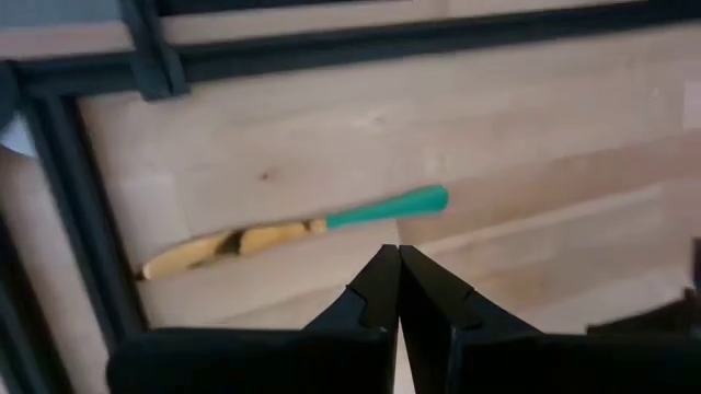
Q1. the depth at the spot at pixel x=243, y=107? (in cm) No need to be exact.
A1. Depth: 23 cm.

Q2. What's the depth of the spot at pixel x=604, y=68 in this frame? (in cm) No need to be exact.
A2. It's 31 cm away.

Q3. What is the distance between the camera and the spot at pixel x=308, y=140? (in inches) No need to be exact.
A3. Somewhere near 10 in.

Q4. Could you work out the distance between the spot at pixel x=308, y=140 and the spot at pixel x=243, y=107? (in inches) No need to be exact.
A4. About 2 in apart.

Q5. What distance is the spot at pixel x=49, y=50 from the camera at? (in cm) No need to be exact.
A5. Around 20 cm.

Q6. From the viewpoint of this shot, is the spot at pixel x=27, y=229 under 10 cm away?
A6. No

